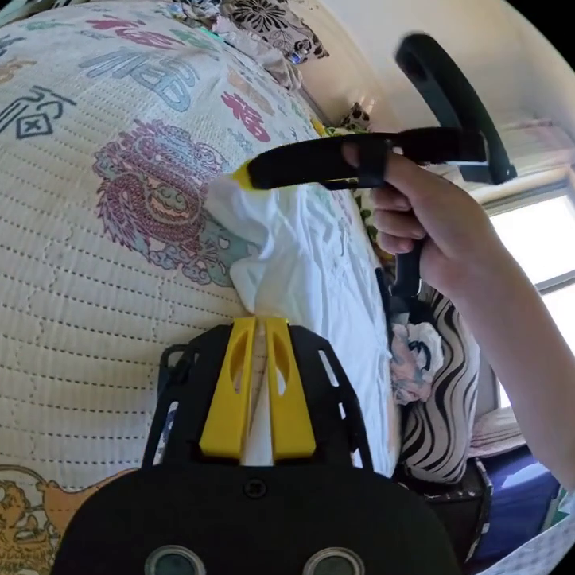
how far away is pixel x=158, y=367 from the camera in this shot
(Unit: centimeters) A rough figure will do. 14
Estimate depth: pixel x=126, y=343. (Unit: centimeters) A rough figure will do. 12
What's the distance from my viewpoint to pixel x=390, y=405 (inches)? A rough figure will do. 26
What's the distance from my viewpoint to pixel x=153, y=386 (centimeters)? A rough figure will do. 13
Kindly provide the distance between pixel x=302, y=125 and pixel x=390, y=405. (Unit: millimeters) 1218
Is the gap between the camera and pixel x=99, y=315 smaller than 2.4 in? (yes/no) No.
